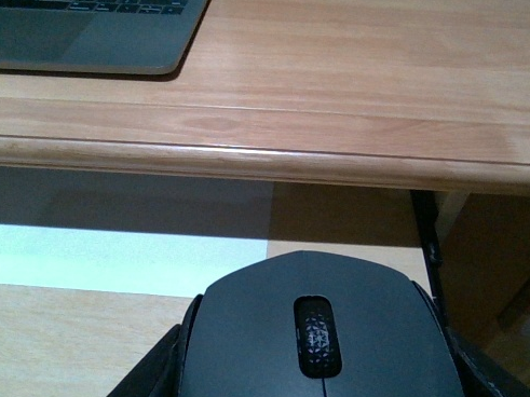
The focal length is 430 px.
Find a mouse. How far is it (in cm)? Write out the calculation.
Pixel: (320, 387)
Edge pixels: (180, 373), (457, 373)
Span in pixels = 457 − 180 = 277 px
Physical span ≈ 5.3 cm
Distance from the camera = focal length × physical span ÷ span in pixels = 430 × 5.3 ÷ 277 = 8.2 cm
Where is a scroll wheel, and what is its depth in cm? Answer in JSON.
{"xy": [315, 326], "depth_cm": 8.6}
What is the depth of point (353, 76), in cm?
32.1
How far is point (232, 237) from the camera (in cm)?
31.7
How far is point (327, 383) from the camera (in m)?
0.078
